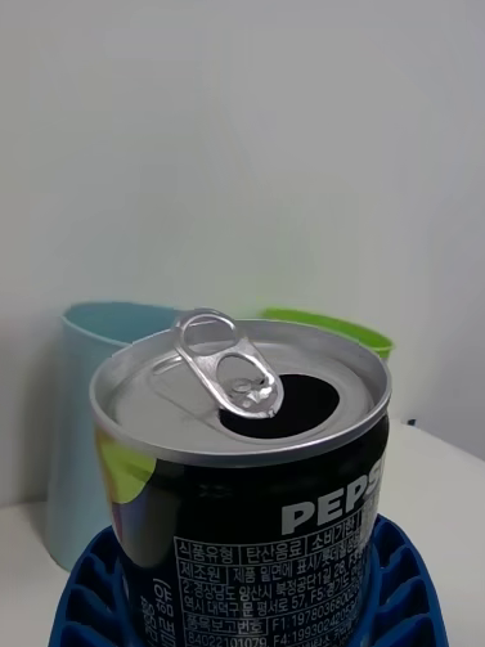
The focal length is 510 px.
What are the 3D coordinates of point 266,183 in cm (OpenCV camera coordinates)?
(2.9, -16.2, 59.7)

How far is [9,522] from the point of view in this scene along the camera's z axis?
0.491 meters

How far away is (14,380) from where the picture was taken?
48.4 cm

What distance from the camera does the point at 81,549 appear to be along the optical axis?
1.418 ft

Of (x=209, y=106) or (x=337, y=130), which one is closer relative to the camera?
(x=209, y=106)

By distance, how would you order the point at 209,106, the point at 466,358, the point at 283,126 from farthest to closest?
the point at 466,358, the point at 283,126, the point at 209,106

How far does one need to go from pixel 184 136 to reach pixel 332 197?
0.770 ft

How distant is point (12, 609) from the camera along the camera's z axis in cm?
39.0

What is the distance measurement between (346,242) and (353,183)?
80 mm

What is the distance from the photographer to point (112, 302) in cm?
50.6

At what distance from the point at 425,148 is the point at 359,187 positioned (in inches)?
5.84

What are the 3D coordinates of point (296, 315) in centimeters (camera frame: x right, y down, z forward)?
(7.1, -1.0, 66.9)

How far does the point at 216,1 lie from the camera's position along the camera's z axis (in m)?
0.494

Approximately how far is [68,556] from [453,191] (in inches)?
30.50

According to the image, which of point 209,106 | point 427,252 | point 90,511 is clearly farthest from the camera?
point 427,252

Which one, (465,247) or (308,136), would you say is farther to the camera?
(465,247)

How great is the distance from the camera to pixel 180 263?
558 millimetres

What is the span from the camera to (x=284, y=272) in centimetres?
66.0

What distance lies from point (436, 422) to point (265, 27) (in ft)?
2.903

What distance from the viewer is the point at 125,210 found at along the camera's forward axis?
50.1 centimetres

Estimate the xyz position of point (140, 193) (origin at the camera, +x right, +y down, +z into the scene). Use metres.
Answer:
(-0.099, -0.126, 0.505)

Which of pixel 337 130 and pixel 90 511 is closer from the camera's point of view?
pixel 90 511

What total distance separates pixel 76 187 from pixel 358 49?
1.260 ft
